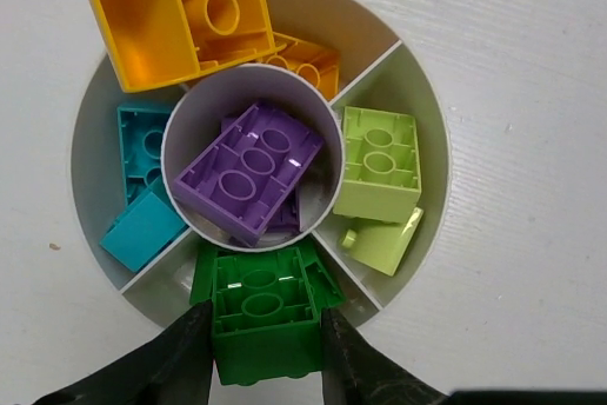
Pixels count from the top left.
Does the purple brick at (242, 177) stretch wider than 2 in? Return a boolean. False
